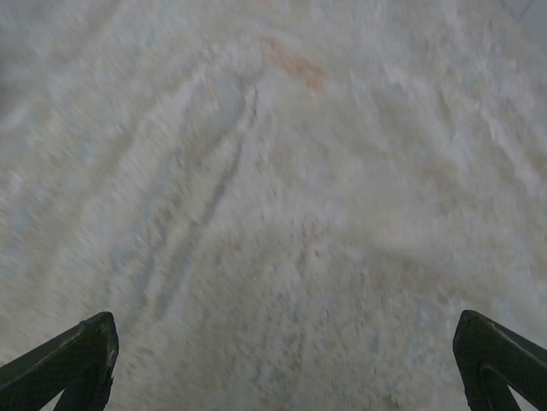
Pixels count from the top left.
* **camera-to-point at 35,19 distance:** 8.4in.
* **closer to camera (the point at 105,206 vs the point at 444,50):** The point at 105,206.
* **the point at 278,94 camera depth:** 7.8in.
* **depth to the point at 303,60:** 8.4in.
